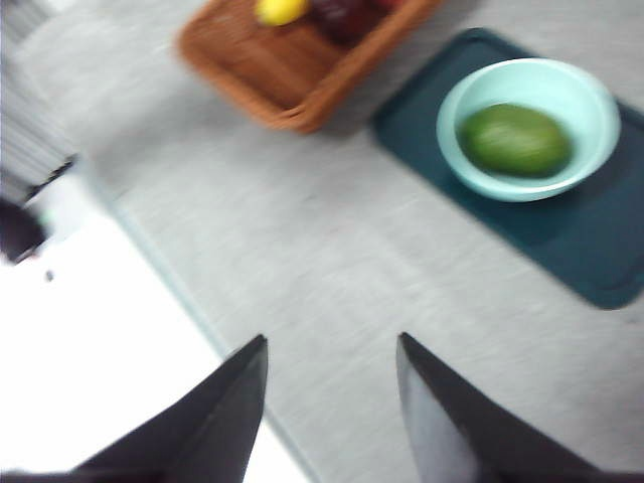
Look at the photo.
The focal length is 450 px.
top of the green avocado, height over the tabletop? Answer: Its top is 5.6 cm up.
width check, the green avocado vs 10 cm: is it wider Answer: Nope.
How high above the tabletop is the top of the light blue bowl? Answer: It reaches 6.3 cm.
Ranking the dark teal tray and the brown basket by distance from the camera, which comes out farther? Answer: The brown basket is further away.
